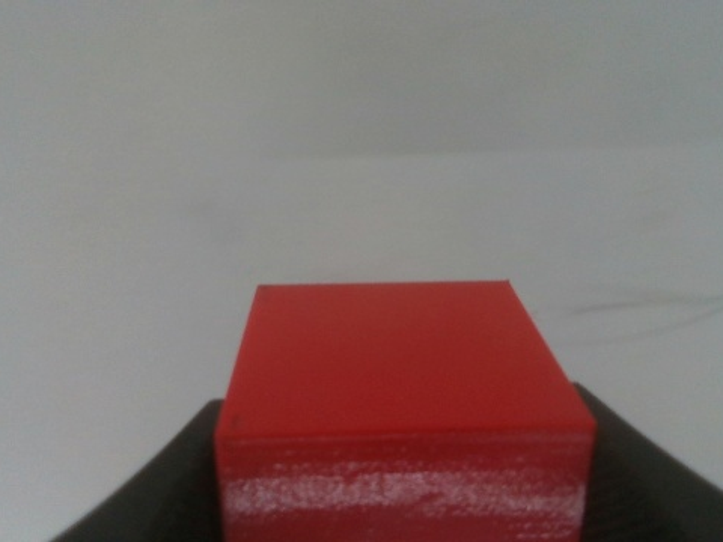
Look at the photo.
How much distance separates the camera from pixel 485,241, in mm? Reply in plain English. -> From the viewpoint of this photo, pixel 485,241 is 206 millimetres away.
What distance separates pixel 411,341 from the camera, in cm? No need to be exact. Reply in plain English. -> Pixel 411,341 sits 11 centimetres from the camera.
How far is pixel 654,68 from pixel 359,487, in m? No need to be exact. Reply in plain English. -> The straight-line distance between pixel 654,68 and pixel 359,487 is 0.16 metres.
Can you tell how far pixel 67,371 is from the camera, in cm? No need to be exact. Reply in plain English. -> The estimated depth of pixel 67,371 from the camera is 21 centimetres.
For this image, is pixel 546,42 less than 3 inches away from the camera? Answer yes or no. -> No.
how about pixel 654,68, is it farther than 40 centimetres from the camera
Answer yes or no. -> No.
